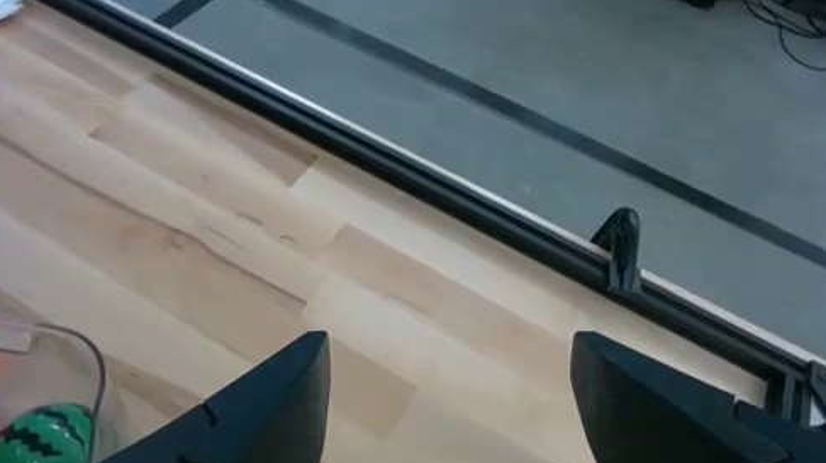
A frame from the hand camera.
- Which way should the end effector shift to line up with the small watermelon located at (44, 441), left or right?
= left
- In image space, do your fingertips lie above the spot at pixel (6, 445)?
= yes
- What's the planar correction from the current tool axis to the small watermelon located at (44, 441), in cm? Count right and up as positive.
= [-19.0, -12.1]
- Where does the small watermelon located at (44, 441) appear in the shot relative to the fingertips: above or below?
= below
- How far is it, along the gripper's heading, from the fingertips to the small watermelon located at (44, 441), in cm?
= 12.1
